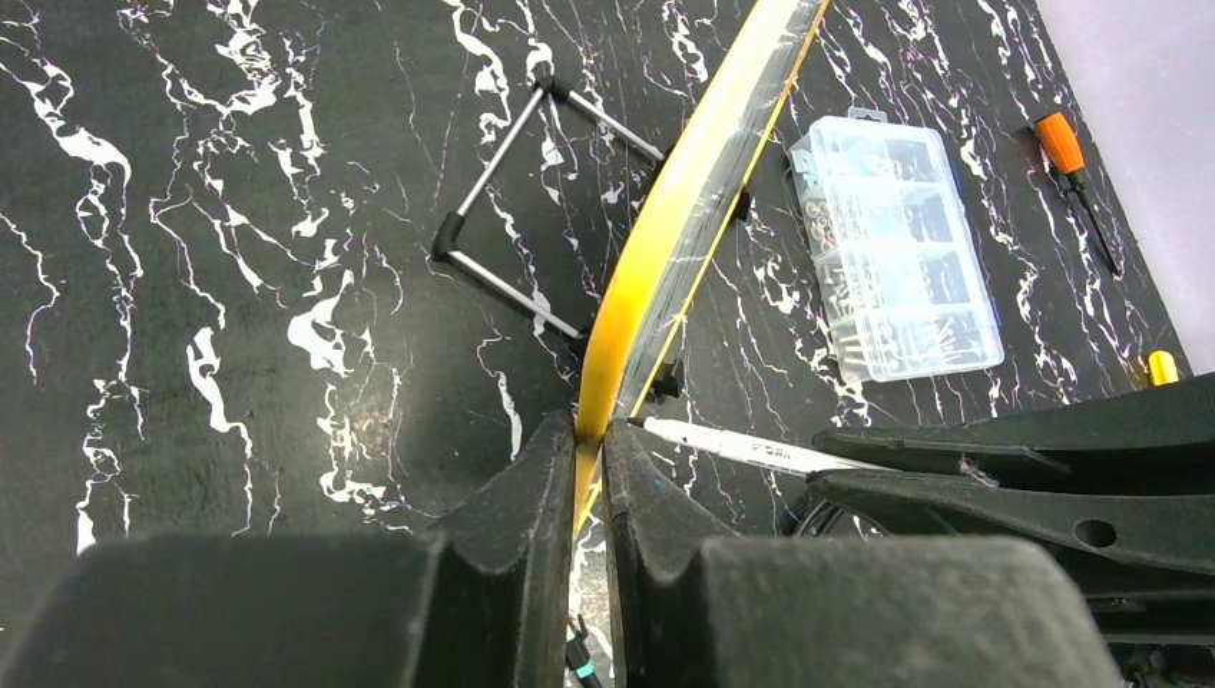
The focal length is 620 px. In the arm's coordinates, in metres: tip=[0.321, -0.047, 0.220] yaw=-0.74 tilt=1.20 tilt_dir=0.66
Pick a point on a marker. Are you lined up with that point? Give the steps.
Marker: pixel (740, 447)
Going straight down, the gripper lands at: (433, 480)
Gap right in the picture ≈ 0.080 m
Gap up in the picture ≈ 0.004 m
Picture right, in the arm's axes = (cos(yaw), sin(yaw)) = (cos(-0.74), sin(-0.74)) = (0.738, -0.674)
Picture up, in the arm's axes = (-sin(yaw), cos(yaw)) = (0.674, 0.738)
Move = gap right × picture right + gap up × picture up = 0.080 × (0.738, -0.674) + 0.004 × (0.674, 0.738) = (0.062, -0.051) m
Goal = tip + move = (0.321, -0.047) + (0.062, -0.051) = (0.383, -0.098) m
Length of the move = √(0.062² + (-0.051)²) = 0.080 m
Lined up (within 0.02 m)? 0.080 ≥ 0.02, so no
